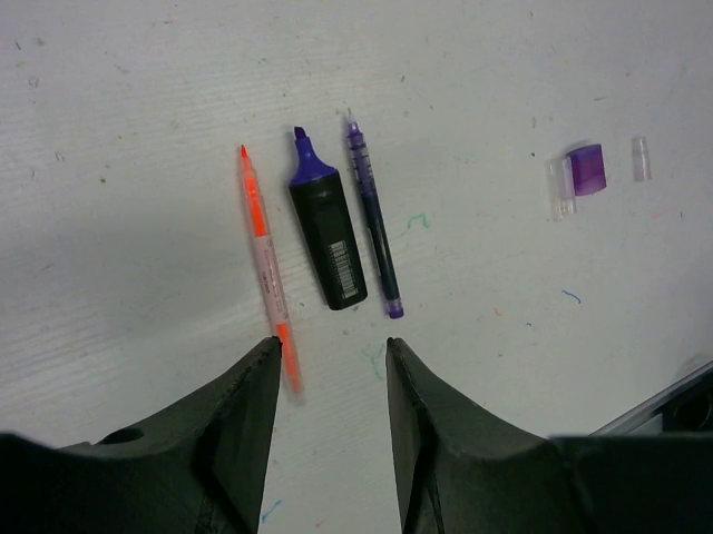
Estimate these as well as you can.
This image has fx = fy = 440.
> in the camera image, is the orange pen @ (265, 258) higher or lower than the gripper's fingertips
Higher
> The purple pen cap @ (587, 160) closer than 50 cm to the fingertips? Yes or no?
Yes
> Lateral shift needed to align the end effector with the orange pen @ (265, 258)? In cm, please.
left 4.2
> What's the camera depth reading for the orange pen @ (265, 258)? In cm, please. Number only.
22.5
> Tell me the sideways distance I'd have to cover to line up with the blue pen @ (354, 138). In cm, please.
right 0.4
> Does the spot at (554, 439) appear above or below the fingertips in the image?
Below
